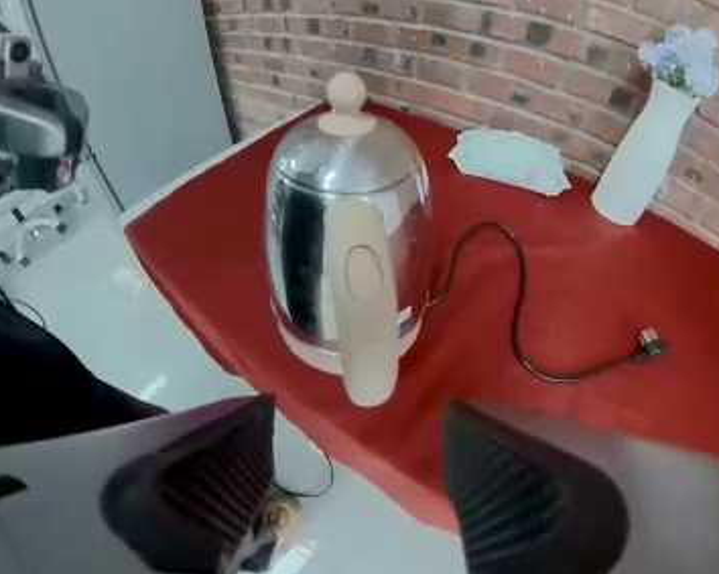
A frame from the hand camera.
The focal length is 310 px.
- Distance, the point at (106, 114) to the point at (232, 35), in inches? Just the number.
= 19.4
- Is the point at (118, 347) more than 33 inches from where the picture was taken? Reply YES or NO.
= YES
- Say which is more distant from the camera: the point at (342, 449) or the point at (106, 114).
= point at (106, 114)
